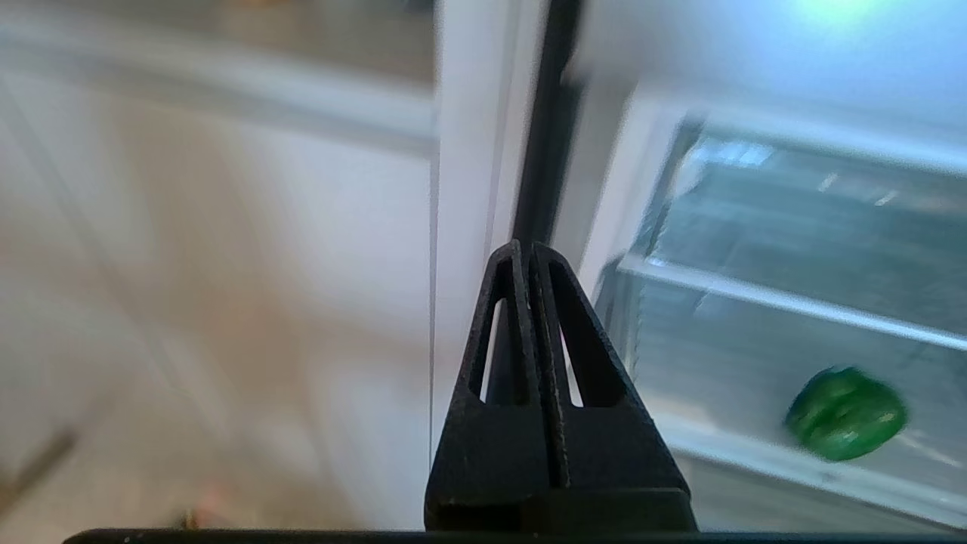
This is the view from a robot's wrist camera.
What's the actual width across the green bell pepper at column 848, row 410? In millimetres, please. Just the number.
86
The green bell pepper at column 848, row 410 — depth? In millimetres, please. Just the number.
438
